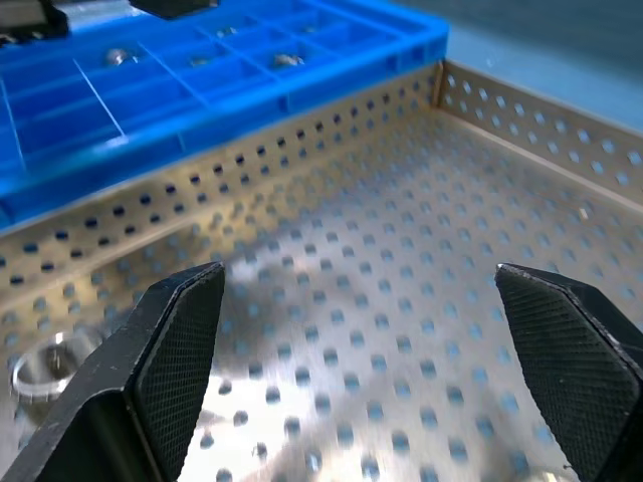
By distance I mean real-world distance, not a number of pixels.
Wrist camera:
The Euclidean distance from point column 482, row 130 to point column 93, row 331 measures 11.2 in.
Seen from the camera, point column 254, row 391 lies at a depth of 6.7 in.
Point column 258, row 416 has a depth from the camera of 6.4 in.
The z-distance from the camera to point column 466, row 144 is 11.4 in.
From the viewpoint of this photo, point column 413, row 32 is 12.4 in away.
